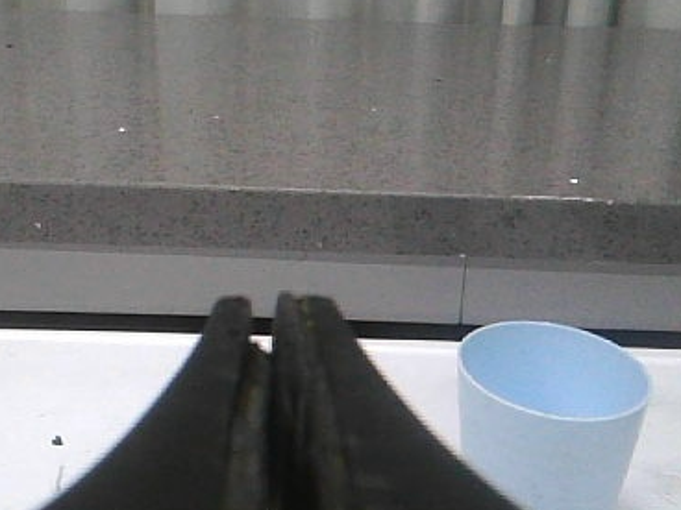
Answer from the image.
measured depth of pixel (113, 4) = 107.1cm
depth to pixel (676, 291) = 56.0cm
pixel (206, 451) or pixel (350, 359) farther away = Pixel (350, 359)
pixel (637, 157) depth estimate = 61.9cm
